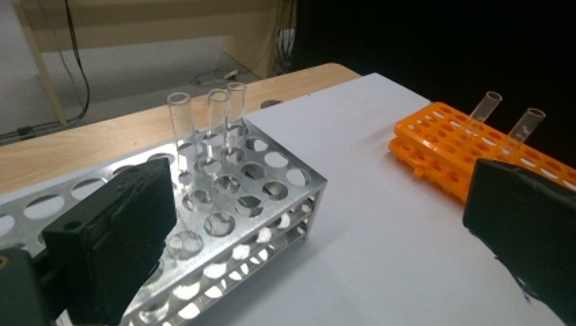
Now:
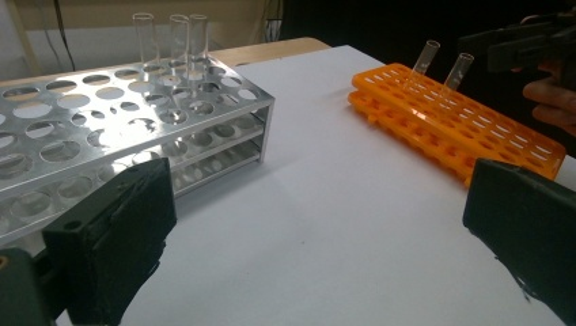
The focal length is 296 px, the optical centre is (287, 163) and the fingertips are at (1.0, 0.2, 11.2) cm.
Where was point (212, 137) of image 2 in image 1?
[259, 232]
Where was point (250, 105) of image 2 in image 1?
[302, 195]
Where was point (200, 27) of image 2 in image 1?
[238, 97]
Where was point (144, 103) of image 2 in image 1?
[186, 206]
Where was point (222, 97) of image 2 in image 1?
[269, 185]
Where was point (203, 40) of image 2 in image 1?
[240, 106]
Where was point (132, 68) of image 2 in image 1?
[167, 151]
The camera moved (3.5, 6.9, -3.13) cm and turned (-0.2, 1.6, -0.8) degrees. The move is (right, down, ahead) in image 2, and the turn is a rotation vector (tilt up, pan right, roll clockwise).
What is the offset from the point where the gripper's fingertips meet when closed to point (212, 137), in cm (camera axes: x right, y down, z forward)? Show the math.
Same point in image 1: (259, 232)
Lens distortion: small
Without the rotation = (259, 232) rotated by (0.2, -1.6, 0.8) degrees = (250, 231)
Parallax in y = 231 - 137 = 94 px
Pixels from centre = 231 - 163 = 68 px
Depth = (focal length * move down - pixels from centre * move ahead) / parallax = (296 * 6.9 - 68 * (-3.13)) / 94 = (2042.4 - (-212.84)) / 94 = 2255.24 / 94 = 24.0 cm
Right of the camera = (x - centre x) * depth / focal length = (212 - 287) * 24.0 / 296 = -6.1 cm
Down from the camera = (y - centre y) * depth / focal length = (137 - 163) * 24.0 / 296 = -2.1 cm
From the fingertips = (right, down, depth) - fingertips = (-6.1, -2.1, 24.0) - (1.0, 0.2, 11.2) = (-7.1, -2.3, 12.8) cm
Between the fingers? no
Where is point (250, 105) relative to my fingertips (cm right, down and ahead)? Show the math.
Same point in image 1: (302, 195)
Lens distortion: small
Without the rotation = (302, 195) rotated by (0.2, -1.6, 0.8) degrees = (293, 194)
Parallax in y = 194 - 105 = 89 px
Pixels from centre = 194 - 163 = 31 px
Depth = (focal length * move down - pixels from centre * move ahead) / parallax = (296 * 6.9 - 31 * (-3.13)) / 89 = (2042.4 - (-97.03)) / 89 = 2139.43 / 89 = 24.0 cm
Right of the camera = (x - centre x) * depth / focal length = (250 - 287) * 24.0 / 296 = -3.0 cm
Down from the camera = (y - centre y) * depth / focal length = (105 - 163) * 24.0 / 296 = -4.7 cm
From the fingertips = (right, down, depth) - fingertips = (-3.0, -4.7, 24.0) - (1.0, 0.2, 11.2) = (-4.0, -4.9, 12.8) cm
Between the fingers? no
